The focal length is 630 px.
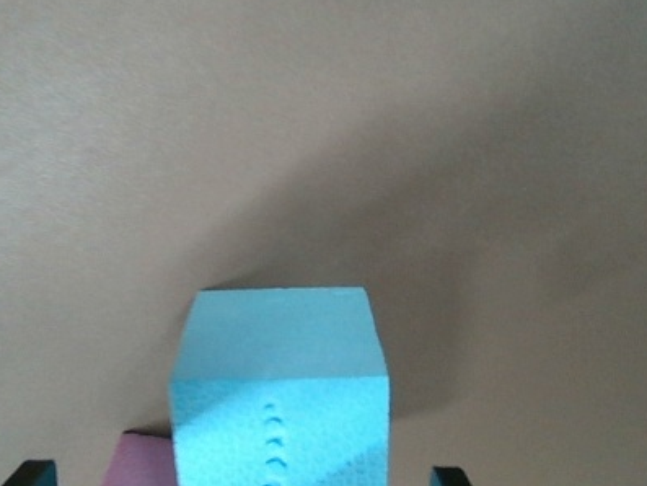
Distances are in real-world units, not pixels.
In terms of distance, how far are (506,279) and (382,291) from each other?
0.143 ft

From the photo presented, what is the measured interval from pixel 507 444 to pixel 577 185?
10.3 centimetres

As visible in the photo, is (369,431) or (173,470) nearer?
(369,431)

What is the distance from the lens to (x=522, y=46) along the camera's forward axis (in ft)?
0.663

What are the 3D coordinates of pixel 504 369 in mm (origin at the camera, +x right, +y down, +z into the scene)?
(67, 47, 237)

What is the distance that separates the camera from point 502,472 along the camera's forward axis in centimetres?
25.1

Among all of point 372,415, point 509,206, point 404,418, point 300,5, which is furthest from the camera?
point 404,418

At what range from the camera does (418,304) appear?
0.227 metres

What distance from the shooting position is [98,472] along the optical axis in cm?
24.4

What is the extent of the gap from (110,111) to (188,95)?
0.026 m

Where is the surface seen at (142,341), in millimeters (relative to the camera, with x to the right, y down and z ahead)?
(-66, 36, 227)

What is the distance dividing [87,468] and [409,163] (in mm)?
171

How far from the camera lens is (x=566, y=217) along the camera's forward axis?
0.220 metres

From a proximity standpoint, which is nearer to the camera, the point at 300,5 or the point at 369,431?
the point at 369,431

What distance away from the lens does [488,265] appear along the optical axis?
0.735 ft

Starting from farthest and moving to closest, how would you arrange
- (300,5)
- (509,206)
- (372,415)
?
(509,206) > (300,5) > (372,415)

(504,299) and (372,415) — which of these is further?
(504,299)

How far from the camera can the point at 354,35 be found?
19.9 cm

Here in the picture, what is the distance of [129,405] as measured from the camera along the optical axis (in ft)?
0.771

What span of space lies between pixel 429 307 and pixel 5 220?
151mm

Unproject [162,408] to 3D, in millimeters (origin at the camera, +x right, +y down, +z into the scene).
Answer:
(-62, 63, 236)

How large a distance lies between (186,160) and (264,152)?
0.086ft

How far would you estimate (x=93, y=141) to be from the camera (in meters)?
0.204
